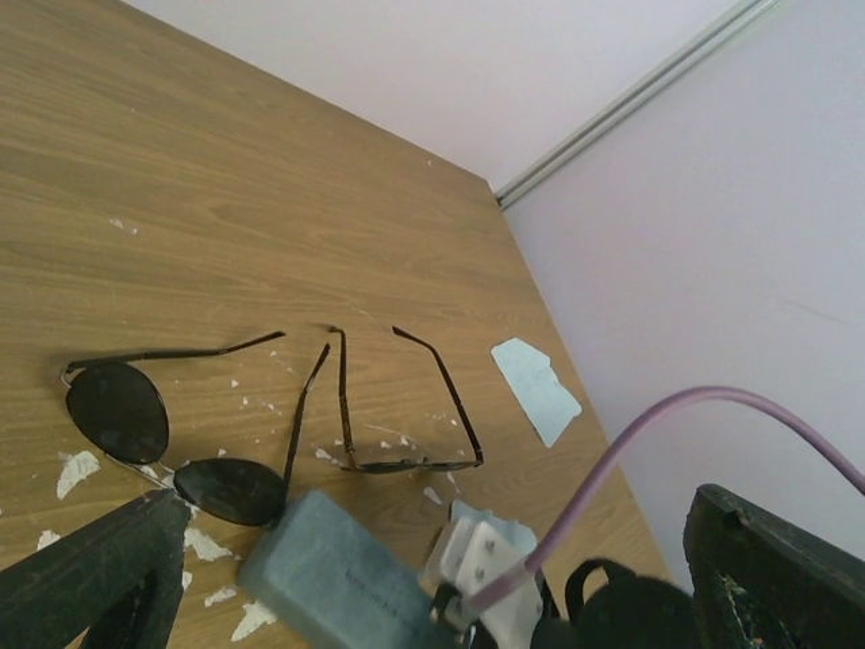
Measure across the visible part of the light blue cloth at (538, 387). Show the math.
Real size ~ 13.8 cm
Opposite edges: (508, 341), (564, 428)
Size in pixels = sqrt((564 - 508)**2 + (428 - 341)**2) = 103 px
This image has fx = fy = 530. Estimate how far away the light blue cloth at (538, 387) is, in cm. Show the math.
Depth = focal length * real size / size in pixels = 530 * 13.8 / 103 = 71.0 cm
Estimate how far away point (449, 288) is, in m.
0.658
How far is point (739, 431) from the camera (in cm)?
73.0
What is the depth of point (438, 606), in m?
0.275
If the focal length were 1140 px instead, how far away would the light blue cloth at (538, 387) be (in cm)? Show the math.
Depth = focal length * real size / size in pixels = 1140 * 13.8 / 103 = 152.7 cm
